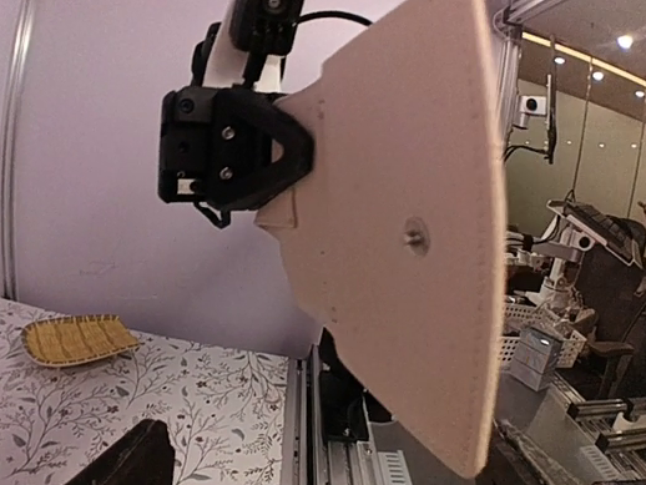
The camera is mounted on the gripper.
For this image, determine the depth of pixel (84, 464). Measure in millimeters. No need to be exact. Leave out the unit. 423
Pixel (331, 72) is how far from the camera, in millimeters? No need to be exact. Leave out the unit. 134
What's the distance to pixel (352, 92) from the camera position, in millimeters? No need to be exact. Leave out the unit. 121
Between pixel (266, 109) and pixel (523, 359), what's closest to the camera? pixel (266, 109)
Roughly how far is pixel (266, 109) from pixel (115, 450) in the actual scene, in millimeters? No need to be exact. Leave out the unit. 155
